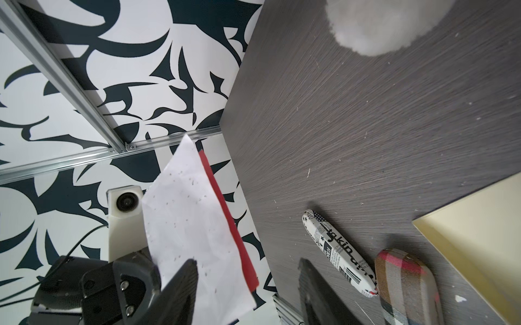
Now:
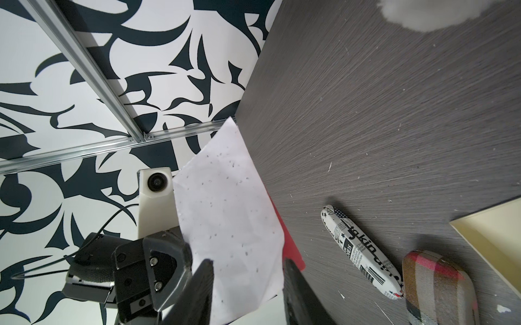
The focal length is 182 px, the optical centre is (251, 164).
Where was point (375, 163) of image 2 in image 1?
[347, 168]
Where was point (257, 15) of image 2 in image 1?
[236, 29]
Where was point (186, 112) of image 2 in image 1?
[169, 121]
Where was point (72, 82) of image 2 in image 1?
[45, 93]
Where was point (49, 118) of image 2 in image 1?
[20, 130]
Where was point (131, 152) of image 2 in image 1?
[112, 163]
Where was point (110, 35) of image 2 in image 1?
[86, 47]
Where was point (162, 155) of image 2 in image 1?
[145, 165]
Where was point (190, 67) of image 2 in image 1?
[172, 77]
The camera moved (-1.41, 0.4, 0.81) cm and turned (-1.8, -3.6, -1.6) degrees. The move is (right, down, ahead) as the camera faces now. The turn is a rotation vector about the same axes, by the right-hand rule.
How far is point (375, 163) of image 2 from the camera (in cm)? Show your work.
In image 1: (347, 168)
Lens distortion: small
Without the rotation = (347, 168) rotated by (1.8, 3.6, 1.6) degrees = (362, 165)
Parallax in x = 362 - 375 = -13 px
Pixels from centre = 362 - 251 = 111 px
Depth = (focal length * move right - pixels from centre * move ahead) / parallax = (182 * (-1.41) - 111 * 0.81) / (-13) = (-256.62 - 89.91) / (-13) = -346.53 / (-13) = 26.7 cm
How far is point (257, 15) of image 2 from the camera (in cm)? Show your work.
In image 1: (236, 29)
Lens distortion: small, but non-square pixels can throw off triangulation
Depth by eye ≈ 41.4 cm
